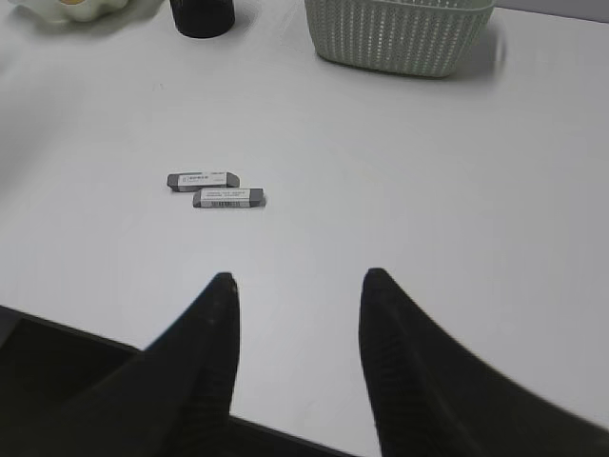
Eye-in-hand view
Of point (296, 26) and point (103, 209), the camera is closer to point (103, 209).
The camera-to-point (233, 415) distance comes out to 31.8 cm.
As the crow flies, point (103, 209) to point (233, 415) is 21.7 cm.
